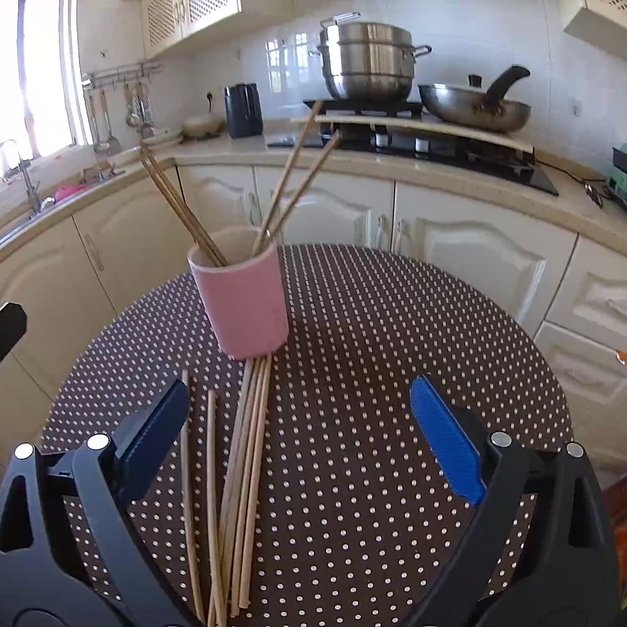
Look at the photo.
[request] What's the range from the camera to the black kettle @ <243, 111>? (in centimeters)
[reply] Approximately 98.3 centimeters
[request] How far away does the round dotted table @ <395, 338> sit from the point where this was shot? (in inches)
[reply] Approximately 12.0 inches
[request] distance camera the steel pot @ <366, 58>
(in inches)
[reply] Approximately 23.1 inches
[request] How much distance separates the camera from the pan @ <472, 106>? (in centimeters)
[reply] Approximately 48.3 centimeters
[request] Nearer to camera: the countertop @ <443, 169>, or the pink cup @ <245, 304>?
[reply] The pink cup
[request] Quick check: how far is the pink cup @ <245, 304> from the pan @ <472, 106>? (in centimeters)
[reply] Approximately 65.3 centimeters
